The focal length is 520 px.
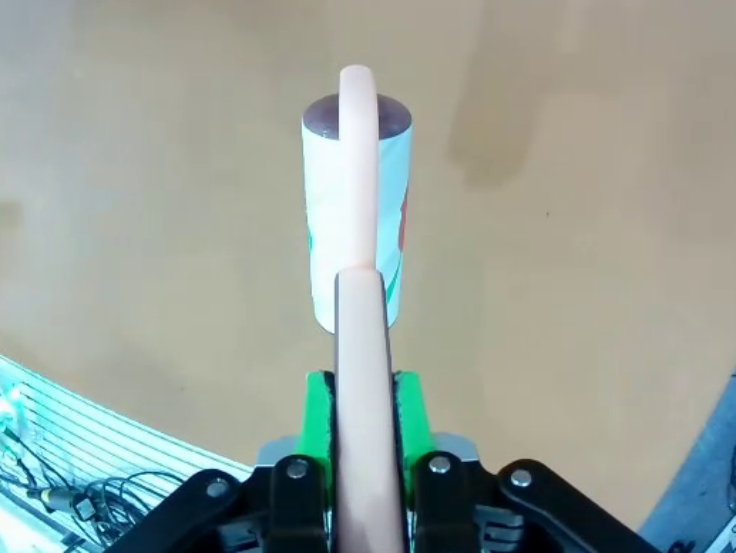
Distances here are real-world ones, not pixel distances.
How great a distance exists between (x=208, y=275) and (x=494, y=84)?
0.28 meters

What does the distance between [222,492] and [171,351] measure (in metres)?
0.41

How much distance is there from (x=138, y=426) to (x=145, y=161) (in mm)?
429

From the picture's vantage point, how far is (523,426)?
0.40 metres

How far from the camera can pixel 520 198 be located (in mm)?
344

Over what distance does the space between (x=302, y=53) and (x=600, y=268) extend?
0.865 feet

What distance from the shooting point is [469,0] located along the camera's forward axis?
306 millimetres

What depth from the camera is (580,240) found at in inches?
13.42

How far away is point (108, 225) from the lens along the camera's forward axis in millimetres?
448

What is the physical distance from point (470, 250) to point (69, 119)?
0.39 m

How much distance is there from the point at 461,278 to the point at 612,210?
12.1 centimetres

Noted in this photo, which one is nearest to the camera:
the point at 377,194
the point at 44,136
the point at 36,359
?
the point at 377,194

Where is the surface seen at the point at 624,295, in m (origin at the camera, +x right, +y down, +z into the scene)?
(0.187, 0.013, 0.345)

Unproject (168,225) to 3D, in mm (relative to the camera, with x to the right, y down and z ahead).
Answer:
(-175, -45, 428)

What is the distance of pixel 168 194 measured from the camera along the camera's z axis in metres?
0.42

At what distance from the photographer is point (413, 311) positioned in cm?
39.3

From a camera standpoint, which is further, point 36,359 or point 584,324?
point 36,359

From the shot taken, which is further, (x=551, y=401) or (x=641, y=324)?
(x=551, y=401)

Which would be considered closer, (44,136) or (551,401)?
(551,401)

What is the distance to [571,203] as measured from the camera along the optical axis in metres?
0.33

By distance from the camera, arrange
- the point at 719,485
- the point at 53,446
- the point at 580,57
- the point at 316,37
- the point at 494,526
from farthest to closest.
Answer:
1. the point at 719,485
2. the point at 53,446
3. the point at 316,37
4. the point at 580,57
5. the point at 494,526

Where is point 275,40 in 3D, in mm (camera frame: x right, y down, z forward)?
(-68, -174, 350)

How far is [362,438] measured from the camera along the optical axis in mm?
124
